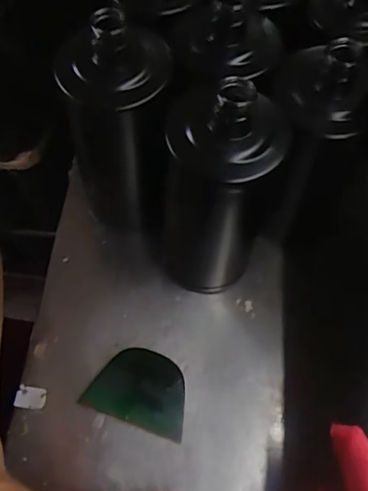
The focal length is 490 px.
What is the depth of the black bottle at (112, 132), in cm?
38.1
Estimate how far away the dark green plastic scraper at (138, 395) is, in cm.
39.0
